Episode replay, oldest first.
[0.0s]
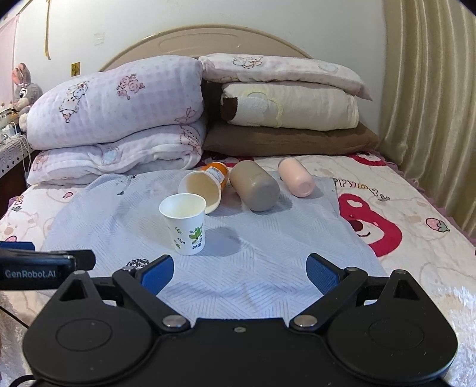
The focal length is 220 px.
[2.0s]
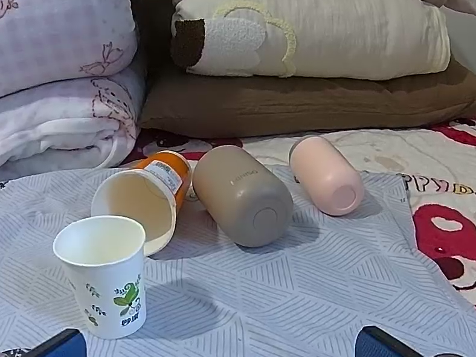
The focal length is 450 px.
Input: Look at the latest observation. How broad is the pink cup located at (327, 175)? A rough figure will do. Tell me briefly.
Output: About 61 millimetres.
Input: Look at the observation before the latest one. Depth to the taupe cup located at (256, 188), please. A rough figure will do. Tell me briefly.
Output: Roughly 406 millimetres from the viewpoint.
